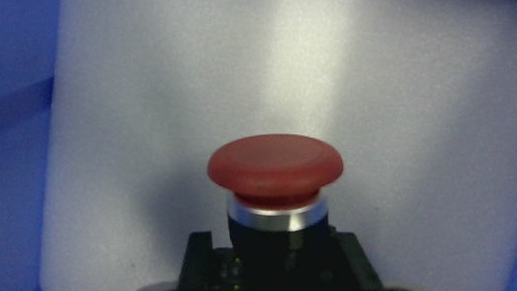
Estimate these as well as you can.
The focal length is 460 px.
How long is the red button at [274, 171] in actual size?
A: 1.1 cm
B: 2.1 cm
C: 3.9 cm
D: 7.2 cm
C: 3.9 cm
At what distance from the camera does the red button at [274, 171] appear?
A: 22.5 cm
B: 12.8 cm
B: 12.8 cm
Let me know the depth of the foam at [199, 45].
A: 7.9 cm
B: 15.9 cm
B: 15.9 cm
